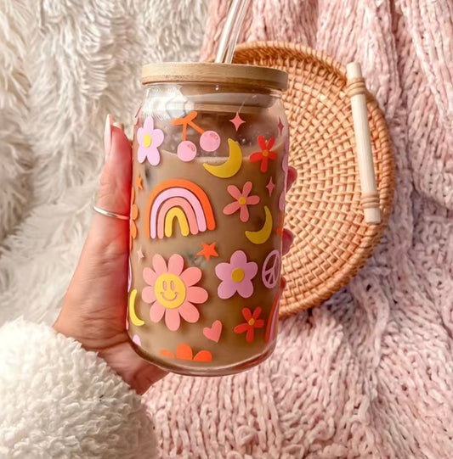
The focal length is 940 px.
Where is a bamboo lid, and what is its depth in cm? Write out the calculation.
Pixel: (215, 74)
Edges: (142, 70), (286, 77)
Apparent span = sqrt((286 - 142)^2 + (77 - 70)^2) = 144 px
Actual span: about 6.6 cm
Distance = focal length * actual span / apparent span = 940 * 6.6 / 144 = 43.1 cm
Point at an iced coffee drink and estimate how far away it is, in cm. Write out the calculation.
Pixel: (208, 216)
Edges: (201, 374), (213, 64)
Apparent span = sqrt((213 - 201)^2 + (374 - 64)^2) = 310 px
Actual span: about 14.7 cm
Distance = focal length * actual span / apparent span = 940 * 14.7 / 310 = 44.6 cm
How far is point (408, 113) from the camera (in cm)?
65.2
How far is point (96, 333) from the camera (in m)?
0.534
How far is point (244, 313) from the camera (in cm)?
45.4
